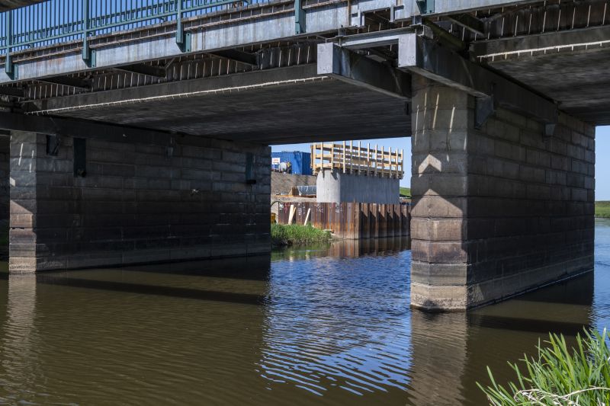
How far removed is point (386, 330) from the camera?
1138cm

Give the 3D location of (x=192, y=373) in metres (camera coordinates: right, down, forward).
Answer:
(-1.48, 2.25, 8.47)

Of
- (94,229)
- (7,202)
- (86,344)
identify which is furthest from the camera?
(7,202)

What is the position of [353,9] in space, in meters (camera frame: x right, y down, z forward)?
(0.89, -3.56, 11.81)

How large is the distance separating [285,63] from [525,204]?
23.4 feet

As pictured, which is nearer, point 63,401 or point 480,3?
point 63,401

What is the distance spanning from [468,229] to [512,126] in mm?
3534

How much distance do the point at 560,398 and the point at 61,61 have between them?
15175mm

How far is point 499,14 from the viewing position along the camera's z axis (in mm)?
11938

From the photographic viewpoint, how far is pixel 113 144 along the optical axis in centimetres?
2270

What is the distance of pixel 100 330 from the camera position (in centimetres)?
1142

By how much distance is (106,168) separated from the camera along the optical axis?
22.4 meters

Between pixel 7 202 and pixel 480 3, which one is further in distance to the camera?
pixel 7 202

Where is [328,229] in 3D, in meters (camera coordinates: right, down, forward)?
(1.41, 1.62, 39.06)

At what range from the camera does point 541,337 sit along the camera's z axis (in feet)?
36.5

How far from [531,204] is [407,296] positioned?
4.31 metres

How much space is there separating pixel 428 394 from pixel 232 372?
2.59 metres

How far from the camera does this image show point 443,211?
43.8 ft

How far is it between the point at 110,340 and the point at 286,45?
25.1 ft

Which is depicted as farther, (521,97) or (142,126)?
(142,126)

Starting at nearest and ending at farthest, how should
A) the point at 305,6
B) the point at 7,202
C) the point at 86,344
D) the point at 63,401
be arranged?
the point at 63,401
the point at 86,344
the point at 305,6
the point at 7,202

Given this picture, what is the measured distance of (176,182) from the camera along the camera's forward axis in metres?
24.9

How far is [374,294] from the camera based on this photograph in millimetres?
16125
